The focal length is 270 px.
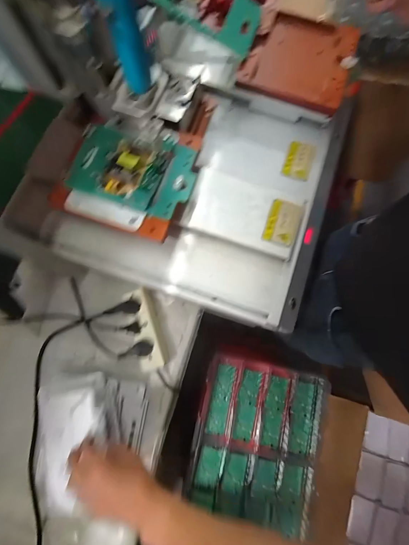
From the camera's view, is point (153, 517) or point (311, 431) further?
point (311, 431)

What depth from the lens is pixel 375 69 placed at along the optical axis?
0.616 m

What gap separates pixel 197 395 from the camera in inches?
37.18

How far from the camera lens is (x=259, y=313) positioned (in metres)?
0.464

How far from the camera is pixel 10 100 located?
28.87 inches

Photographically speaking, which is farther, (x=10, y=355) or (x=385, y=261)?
(x=10, y=355)

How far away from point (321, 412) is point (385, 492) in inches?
20.59

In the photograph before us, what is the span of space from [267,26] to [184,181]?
372 millimetres

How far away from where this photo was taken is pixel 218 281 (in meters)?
0.479

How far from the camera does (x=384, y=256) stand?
384 millimetres

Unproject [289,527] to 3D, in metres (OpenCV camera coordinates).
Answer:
(0.242, 0.723, 0.779)

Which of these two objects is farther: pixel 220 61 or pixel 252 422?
pixel 252 422

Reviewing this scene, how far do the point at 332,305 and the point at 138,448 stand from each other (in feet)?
1.576

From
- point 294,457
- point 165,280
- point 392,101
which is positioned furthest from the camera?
point 294,457

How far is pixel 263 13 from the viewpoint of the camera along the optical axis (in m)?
0.508

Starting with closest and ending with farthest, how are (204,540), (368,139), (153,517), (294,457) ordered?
(204,540) < (153,517) < (368,139) < (294,457)

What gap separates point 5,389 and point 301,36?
93.7 centimetres

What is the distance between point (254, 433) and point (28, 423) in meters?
0.584

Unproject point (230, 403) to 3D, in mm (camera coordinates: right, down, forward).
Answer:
(80, 397, 834)

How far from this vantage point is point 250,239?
0.474m

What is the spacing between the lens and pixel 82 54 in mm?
257

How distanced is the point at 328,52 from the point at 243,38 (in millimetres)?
169

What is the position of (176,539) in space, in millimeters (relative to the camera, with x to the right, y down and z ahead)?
(-32, 308, 323)
